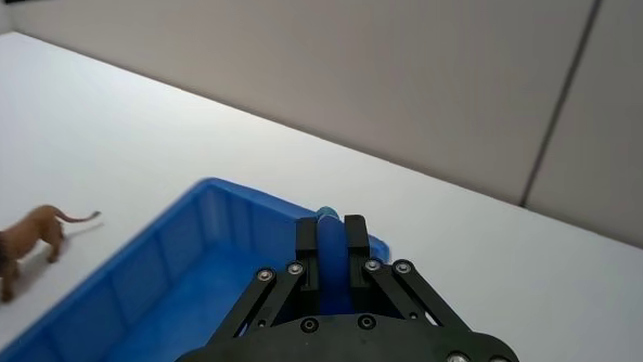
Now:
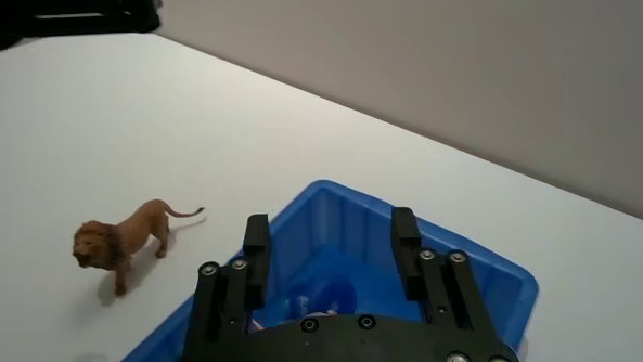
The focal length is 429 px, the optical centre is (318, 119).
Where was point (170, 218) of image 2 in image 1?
[64, 224]
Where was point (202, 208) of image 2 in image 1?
[97, 213]
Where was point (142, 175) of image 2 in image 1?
[38, 184]
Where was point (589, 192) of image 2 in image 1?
[458, 181]
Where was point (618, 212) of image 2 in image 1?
[480, 197]
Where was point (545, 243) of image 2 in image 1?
[417, 226]
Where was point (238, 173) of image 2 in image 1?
[138, 179]
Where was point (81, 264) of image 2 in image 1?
out of view
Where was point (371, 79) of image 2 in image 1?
[271, 86]
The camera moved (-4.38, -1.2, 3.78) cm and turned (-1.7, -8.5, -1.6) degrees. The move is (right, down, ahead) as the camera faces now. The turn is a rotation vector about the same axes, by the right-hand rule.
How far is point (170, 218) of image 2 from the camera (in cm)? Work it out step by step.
Match in image 1: (64, 224)
Lens distortion: small
Corrected for the turn = (64, 224) rotated by (1.7, 8.5, 1.6) degrees = (142, 198)
Shift in x = 142 − 170 = -28 px
Pixels from centre = 142 − 318 = -176 px
Depth = (focal length × move right − pixels from centre × move ahead) / shift = (429 × (-4.38) − (-176) × 3.78) / (-28) = (-1879.02 − (-665.28)) / (-28) = -1213.74 / (-28) = 43.3 cm
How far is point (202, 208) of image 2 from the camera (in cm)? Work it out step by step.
Match in image 1: (97, 213)
Lens distortion: small
Corrected for the turn = (97, 213) rotated by (1.7, 8.5, 1.6) degrees = (171, 189)
Shift in x = 171 − 202 = -31 px
Pixels from centre = 171 − 318 = -147 px
Depth = (focal length × move right − pixels from centre × move ahead) / shift = (429 × (-4.38) − (-147) × 3.78) / (-31) = (-1879.02 − (-555.66)) / (-31) = -1323.36 / (-31) = 42.7 cm
